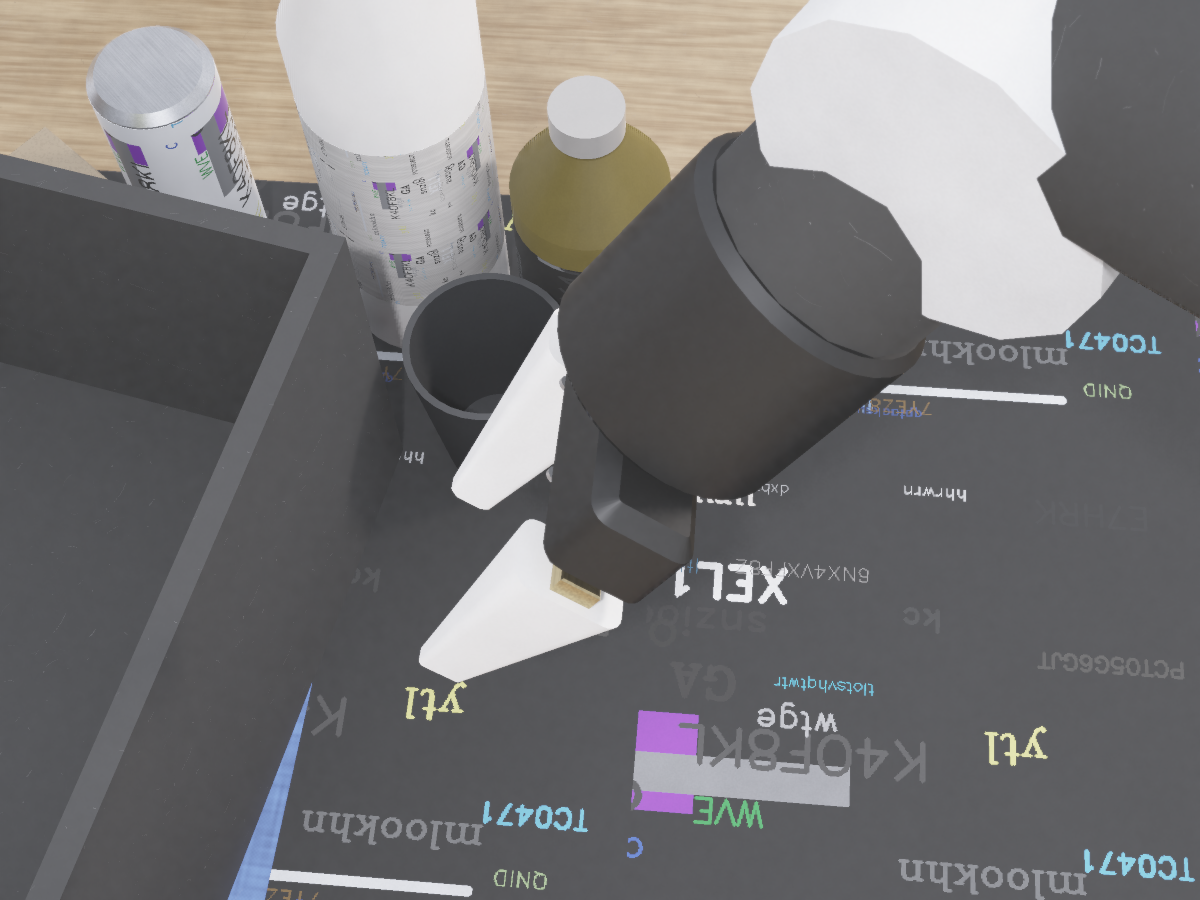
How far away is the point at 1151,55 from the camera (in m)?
0.302

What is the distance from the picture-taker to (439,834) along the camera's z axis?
0.710m

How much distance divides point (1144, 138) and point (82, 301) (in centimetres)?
52.6

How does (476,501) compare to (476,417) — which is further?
(476,417)

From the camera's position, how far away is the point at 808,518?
0.770m

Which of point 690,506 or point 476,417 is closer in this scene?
point 690,506

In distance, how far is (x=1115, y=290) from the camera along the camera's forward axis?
0.819 m

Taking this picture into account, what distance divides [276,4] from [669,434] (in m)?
1.485

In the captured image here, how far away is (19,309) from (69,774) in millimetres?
198

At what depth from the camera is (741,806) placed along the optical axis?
71.3 centimetres

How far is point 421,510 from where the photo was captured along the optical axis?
0.776 metres

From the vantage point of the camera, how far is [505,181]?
5.532ft

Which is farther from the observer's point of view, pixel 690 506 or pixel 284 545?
pixel 284 545

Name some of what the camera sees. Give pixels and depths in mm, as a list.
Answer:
- can [171,118]: 713 mm

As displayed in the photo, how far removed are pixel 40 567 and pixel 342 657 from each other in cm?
14.0

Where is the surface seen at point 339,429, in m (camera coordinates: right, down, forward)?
(-0.102, -0.008, 0.689)

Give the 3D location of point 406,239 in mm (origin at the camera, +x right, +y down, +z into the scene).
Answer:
(-80, -87, 730)

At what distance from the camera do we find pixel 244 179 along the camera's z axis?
0.780 metres
